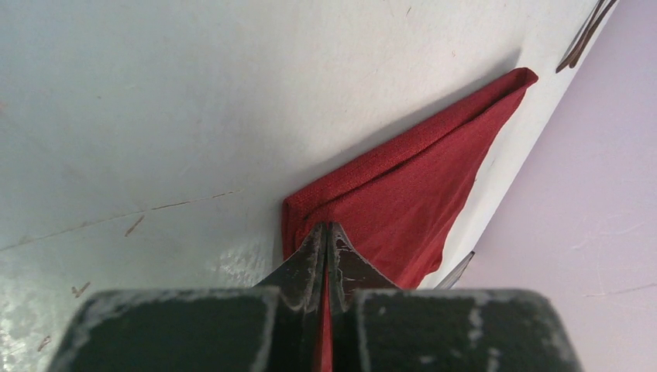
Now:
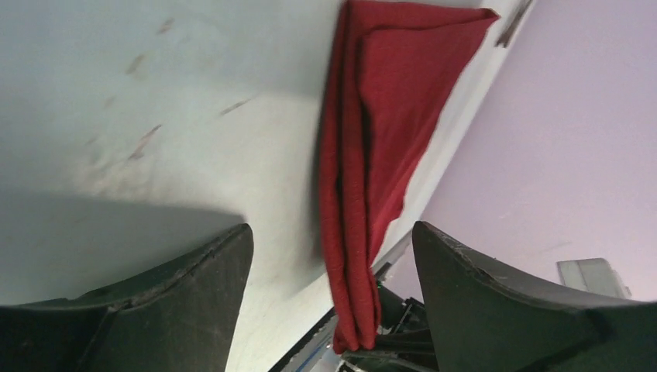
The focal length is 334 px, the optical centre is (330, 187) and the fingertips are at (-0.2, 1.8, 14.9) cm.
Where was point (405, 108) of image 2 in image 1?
[409, 214]
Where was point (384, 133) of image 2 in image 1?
[385, 242]
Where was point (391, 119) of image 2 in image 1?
[390, 231]
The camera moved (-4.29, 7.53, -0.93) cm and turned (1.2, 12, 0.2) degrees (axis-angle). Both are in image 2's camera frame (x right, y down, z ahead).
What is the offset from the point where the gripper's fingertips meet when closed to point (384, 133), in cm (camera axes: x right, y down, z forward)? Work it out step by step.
Same point in image 1: (385, 242)
Lens distortion: small
Corrected for the turn = (385, 242) rotated by (-1.2, -12, -0.2) degrees = (315, 248)
Shift in y = 248 − 133 = 115 px
Pixels from centre = 248 − 187 = 61 px
Depth = (focal length × move down − pixels from centre × move ahead) ÷ shift = (334 × 7.53 − 61 × (-0.93)) ÷ 115 = (2515.02 − (-56.73)) ÷ 115 = 2571.75 ÷ 115 = 22.4 cm
Right of the camera = (x − centre x) × depth ÷ focal length = (384 − 330) × 22.4 ÷ 334 = 3.6 cm
Down from the camera = (y − centre y) × depth ÷ focal length = (133 − 187) × 22.4 ÷ 334 = -3.6 cm
Offset = (right, down, depth) − fingertips = (3.6, -3.6, 22.4) − (-0.2, 1.8, 14.9) = (3.8, -5.4, 7.5) cm
Between the fingers? no
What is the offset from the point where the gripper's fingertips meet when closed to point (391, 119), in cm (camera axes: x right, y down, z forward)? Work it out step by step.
Same point in image 1: (390, 231)
Lens distortion: small
Corrected for the turn = (390, 231) rotated by (-1.2, -12, -0.2) degrees = (320, 237)
Shift in y = 237 − 119 = 118 px
Pixels from centre = 237 − 187 = 50 px
Depth = (focal length × move down − pixels from centre × move ahead) ÷ shift = (334 × 7.53 − 50 × (-0.93)) ÷ 118 = (2515.02 − (-46.5)) ÷ 118 = 2561.52 ÷ 118 = 21.7 cm
Right of the camera = (x − centre x) × depth ÷ focal length = (391 − 330) × 21.7 ÷ 334 = 4.0 cm
Down from the camera = (y − centre y) × depth ÷ focal length = (119 − 187) × 21.7 ÷ 334 = -4.4 cm
Offset = (right, down, depth) − fingertips = (4.0, -4.4, 21.7) − (-0.2, 1.8, 14.9) = (4.2, -6.2, 6.8) cm
Between the fingers? no
